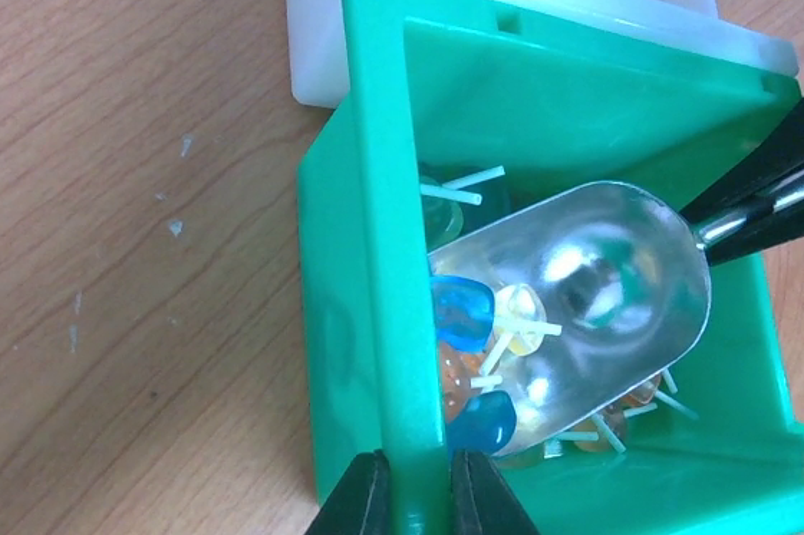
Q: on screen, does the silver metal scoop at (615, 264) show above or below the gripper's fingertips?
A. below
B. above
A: B
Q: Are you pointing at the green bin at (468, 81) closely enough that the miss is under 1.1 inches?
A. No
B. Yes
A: A
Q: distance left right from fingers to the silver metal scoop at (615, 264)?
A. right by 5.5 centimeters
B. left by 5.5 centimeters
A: A
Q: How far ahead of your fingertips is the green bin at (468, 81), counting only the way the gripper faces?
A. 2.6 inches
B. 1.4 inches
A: A
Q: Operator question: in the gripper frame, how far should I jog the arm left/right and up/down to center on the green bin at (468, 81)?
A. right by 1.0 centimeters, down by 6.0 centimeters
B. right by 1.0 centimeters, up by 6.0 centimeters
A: B
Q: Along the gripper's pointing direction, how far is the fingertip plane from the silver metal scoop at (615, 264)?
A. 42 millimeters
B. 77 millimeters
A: B
